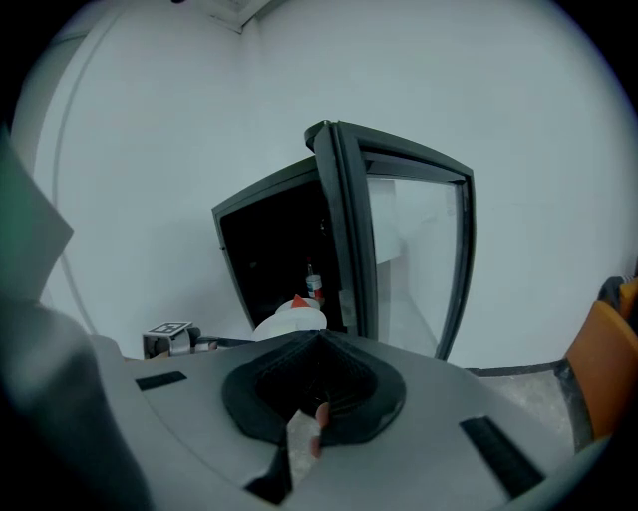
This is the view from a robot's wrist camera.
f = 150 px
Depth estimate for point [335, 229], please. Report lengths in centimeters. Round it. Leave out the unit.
14
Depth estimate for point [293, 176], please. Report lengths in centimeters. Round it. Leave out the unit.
20
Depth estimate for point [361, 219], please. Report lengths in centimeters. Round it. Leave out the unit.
12
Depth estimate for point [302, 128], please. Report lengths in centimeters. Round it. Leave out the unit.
55
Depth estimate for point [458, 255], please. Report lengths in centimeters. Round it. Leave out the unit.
29
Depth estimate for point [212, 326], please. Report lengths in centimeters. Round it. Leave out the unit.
56
